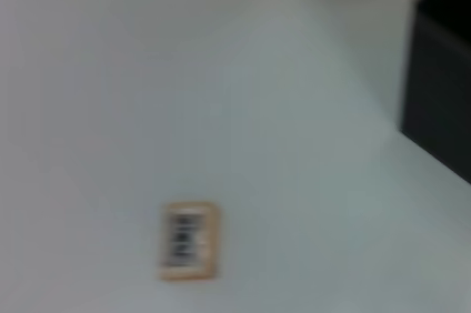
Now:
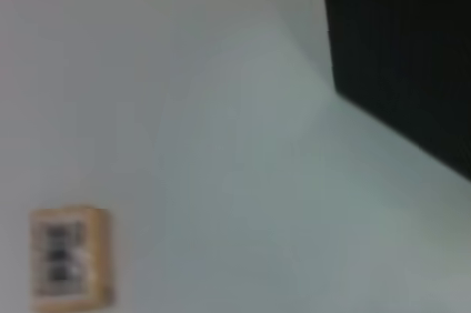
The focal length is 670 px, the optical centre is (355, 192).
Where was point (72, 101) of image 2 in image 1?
[195, 121]
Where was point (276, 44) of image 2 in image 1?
[351, 87]
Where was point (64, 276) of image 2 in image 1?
[185, 253]
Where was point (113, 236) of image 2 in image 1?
[220, 226]
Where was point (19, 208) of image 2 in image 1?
[151, 199]
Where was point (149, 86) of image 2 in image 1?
[253, 113]
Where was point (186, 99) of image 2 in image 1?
[280, 125]
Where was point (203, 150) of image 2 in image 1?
[291, 165]
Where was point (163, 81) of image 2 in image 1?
[264, 110]
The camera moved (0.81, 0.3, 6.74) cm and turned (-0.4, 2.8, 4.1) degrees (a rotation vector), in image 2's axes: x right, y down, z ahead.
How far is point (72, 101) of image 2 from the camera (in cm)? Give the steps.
Same point in image 1: (195, 121)
Lens distortion: small
Without the rotation = (195, 121) rotated by (0.4, -2.8, -4.1) degrees = (155, 128)
Disparity in x = 155 − 72 = 83 px
Pixels from centre = 155 − 355 = -200 px
Depth = (focal length × move right − pixels from centre × move ahead) / disparity = (670 × 0.81 − (-200) × 6.74) / 83 = (542.7 − (-1348)) / 83 = 1890.7 / 83 = 22.8 cm
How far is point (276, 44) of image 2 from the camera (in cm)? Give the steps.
Same point in image 1: (351, 87)
Lens distortion: small
Without the rotation = (351, 87) rotated by (0.4, -2.8, -4.1) degrees = (311, 84)
Disparity in y = 84 − 44 = 40 px
Pixels from centre = 84 − 192 = -108 px
Depth = (focal length × move down − pixels from centre × move ahead) / disparity = (670 × 0.3 − (-108) × 6.74) / 40 = (201 − (-727.92)) / 40 = 928.92 / 40 = 23.2 cm
